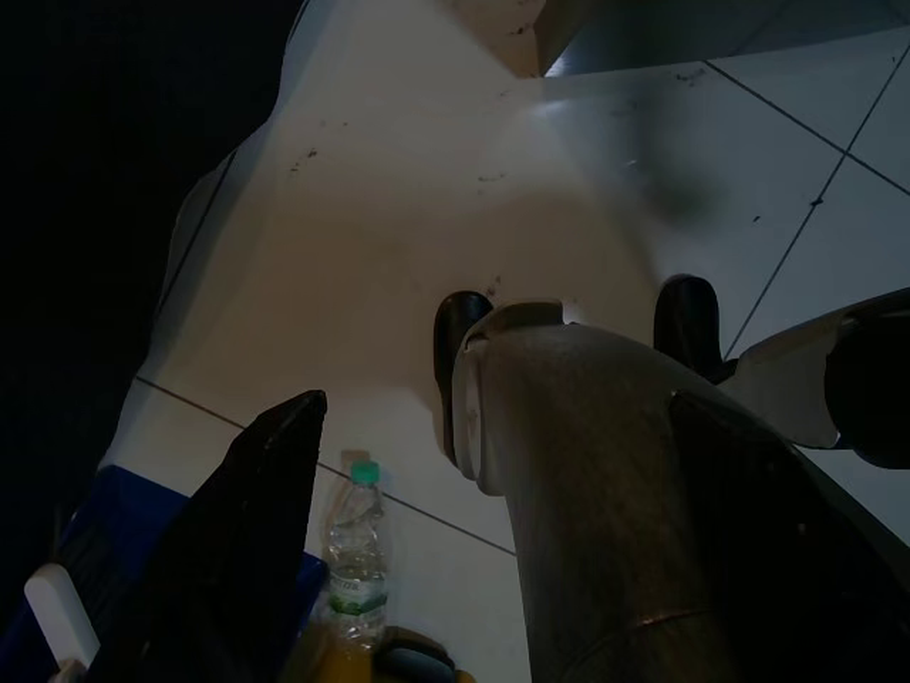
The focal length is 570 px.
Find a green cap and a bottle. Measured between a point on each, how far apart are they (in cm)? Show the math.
Green cap: pixel (364, 473), depth ≈ 58.6 cm
Bottle: pixel (359, 596), depth ≈ 56.6 cm
Gap across the image ≈ 12.0 cm
Depth gap = 58.6 - 56.6 = 2.0 cm
Total distance = √(gap across the image² + depth gap²) = √(12.0² + 2.0²) = 12.2 cm
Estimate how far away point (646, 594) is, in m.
0.095
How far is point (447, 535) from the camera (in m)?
0.621
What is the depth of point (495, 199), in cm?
59.0
